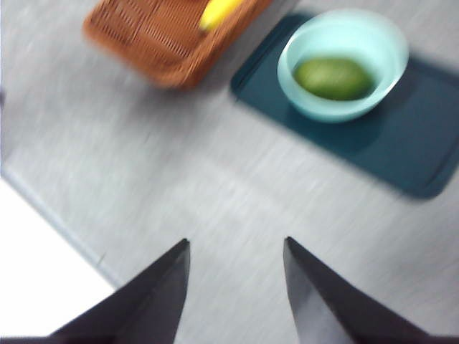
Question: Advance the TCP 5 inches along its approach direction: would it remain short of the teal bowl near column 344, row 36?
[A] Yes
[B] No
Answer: A

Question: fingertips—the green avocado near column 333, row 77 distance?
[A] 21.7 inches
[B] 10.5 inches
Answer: B

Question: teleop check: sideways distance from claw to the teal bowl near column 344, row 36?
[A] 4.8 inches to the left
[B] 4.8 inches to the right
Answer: B

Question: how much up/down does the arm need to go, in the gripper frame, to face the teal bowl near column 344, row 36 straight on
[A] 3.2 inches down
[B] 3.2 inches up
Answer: B

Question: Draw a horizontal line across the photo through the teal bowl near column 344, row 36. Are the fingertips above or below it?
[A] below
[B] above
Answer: A

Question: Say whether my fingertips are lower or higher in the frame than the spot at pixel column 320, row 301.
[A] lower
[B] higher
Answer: B

